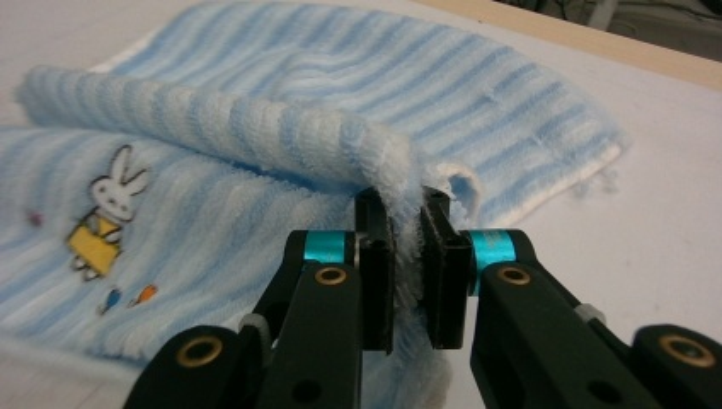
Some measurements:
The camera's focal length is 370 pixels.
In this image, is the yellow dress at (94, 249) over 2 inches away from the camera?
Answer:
yes
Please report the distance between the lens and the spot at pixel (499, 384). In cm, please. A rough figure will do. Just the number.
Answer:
7
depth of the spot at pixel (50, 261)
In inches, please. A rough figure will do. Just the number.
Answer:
6
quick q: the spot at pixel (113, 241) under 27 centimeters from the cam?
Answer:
yes
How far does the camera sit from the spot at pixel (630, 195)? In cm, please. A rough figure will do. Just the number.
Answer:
17
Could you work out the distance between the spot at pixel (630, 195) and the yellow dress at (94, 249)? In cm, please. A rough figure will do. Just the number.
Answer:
24
